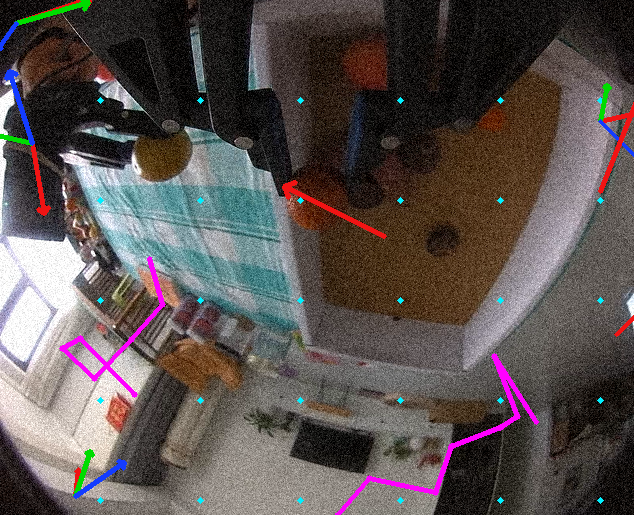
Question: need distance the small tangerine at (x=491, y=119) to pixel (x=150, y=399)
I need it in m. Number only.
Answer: 3.06

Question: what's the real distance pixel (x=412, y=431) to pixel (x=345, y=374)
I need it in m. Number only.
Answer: 1.14

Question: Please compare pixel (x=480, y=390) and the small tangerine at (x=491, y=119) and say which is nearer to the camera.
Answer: small tangerine at (x=491, y=119)

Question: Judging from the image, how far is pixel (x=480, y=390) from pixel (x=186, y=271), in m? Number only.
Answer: 2.60

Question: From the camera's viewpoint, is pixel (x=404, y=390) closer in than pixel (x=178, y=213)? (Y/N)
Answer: N.

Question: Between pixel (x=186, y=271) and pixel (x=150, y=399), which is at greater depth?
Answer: pixel (x=150, y=399)

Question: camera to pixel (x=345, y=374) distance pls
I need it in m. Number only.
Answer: 2.09

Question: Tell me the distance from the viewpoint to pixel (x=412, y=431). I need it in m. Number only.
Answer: 2.03

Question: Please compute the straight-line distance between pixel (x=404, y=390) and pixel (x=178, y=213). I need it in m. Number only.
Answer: 2.46

